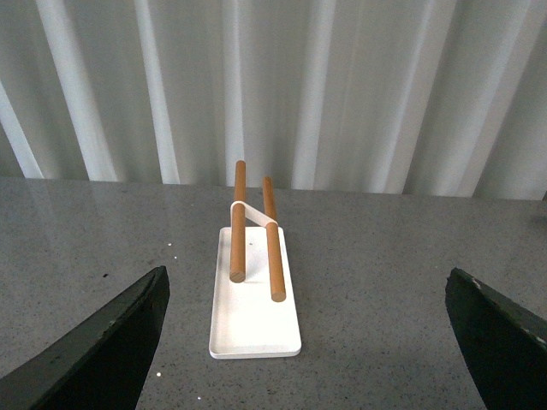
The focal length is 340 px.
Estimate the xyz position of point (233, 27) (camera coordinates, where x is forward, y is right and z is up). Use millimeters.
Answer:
(565, -67, 293)

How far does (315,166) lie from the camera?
0.713 metres

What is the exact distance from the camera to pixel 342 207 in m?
0.687

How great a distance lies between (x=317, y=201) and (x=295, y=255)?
19.1 cm

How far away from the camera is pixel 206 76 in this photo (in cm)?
65.1

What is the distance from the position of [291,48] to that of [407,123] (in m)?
0.258

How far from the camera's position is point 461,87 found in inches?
25.07

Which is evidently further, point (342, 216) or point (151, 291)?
point (342, 216)

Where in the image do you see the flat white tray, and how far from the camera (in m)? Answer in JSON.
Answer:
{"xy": [256, 329], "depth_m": 0.411}

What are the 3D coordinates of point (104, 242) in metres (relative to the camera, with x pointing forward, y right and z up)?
(0.555, -0.277, -0.062)

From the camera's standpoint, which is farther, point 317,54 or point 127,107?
point 127,107

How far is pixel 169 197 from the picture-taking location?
2.276ft

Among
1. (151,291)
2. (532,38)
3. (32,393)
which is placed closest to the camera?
(32,393)

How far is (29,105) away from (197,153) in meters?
0.333

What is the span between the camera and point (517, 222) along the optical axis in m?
0.662

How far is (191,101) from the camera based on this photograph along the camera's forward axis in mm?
667

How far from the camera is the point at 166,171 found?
28.71 inches

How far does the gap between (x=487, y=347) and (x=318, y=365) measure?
0.325m
